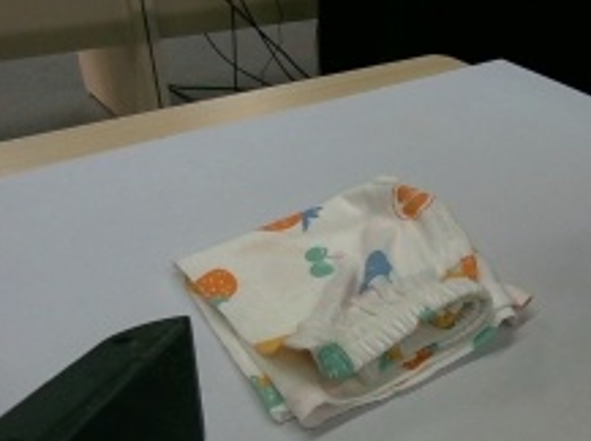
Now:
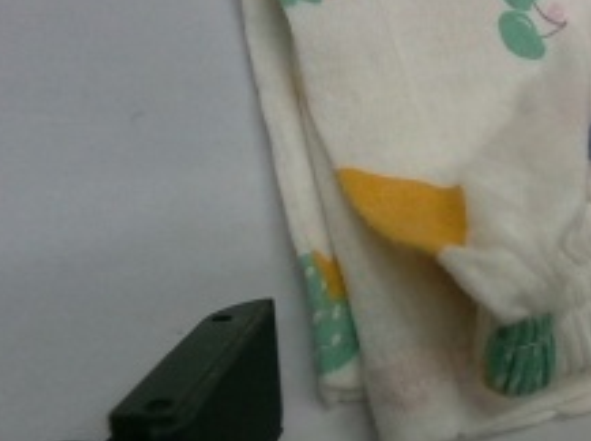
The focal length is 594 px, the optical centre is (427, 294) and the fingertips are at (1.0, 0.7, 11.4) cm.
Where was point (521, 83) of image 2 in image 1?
[324, 284]
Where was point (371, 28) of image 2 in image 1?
[252, 298]
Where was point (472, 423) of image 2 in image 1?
[334, 399]
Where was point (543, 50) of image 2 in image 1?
[332, 269]
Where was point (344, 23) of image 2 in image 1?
[241, 301]
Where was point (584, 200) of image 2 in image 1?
[343, 304]
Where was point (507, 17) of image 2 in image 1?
[313, 266]
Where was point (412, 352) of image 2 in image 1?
[299, 385]
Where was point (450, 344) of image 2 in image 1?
[313, 376]
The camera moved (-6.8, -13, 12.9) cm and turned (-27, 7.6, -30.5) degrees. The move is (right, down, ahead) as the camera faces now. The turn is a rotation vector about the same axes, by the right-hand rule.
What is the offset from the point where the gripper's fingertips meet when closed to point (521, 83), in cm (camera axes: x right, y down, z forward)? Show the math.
Match in image 1: (324, 284)
Lens distortion: small
Without the rotation = (324, 284) rotated by (27, -7.6, 30.5) degrees = (327, -101)
Disparity in x = 327 - 521 = -194 px
Pixels from centre = 327 - 427 = -100 px
Depth = (focal length * move right - pixels from centre * move ahead) / disparity = (594 * (-6.8) - (-100) * 12.9) / (-194) = (-4039.2 - (-1290)) / (-194) = -2749.2 / (-194) = 14.2 cm
Right of the camera = (x - centre x) * depth / focal length = (521 - 427) * 14.2 / 594 = 2.2 cm
Down from the camera = (y - centre y) * depth / focal length = (83 - 294) * 14.2 / 594 = -5.0 cm
From the fingertips = (right, down, depth) - fingertips = (2.2, -5.0, 14.2) - (1.0, 0.7, 11.4) = (1.2, -5.7, 2.8) cm
Between the fingers? no
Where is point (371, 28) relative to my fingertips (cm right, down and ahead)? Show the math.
Match in image 1: (252, 298)
Lens distortion: small
Without the rotation = (252, 298) rotated by (27, -7.6, 30.5) degrees = (240, -138)
Disparity in y = -138 - 28 = -166 px
Pixels from centre = -138 - 294 = -432 px
Depth = (focal length * move down - pixels from centre * move ahead) / disparity = (594 * (-13) - (-432) * 12.9) / (-166) = (-7722 - (-5572.8)) / (-166) = -2149.2 / (-166) = 12.9 cm
Right of the camera = (x - centre x) * depth / focal length = (371 - 427) * 12.9 / 594 = -1.2 cm
Down from the camera = (y - centre y) * depth / focal length = (28 - 294) * 12.9 / 594 = -5.8 cm
From the fingertips = (right, down, depth) - fingertips = (-1.2, -5.8, 12.9) - (1.0, 0.7, 11.4) = (-2.2, -6.5, 1.5) cm
Between the fingers? no
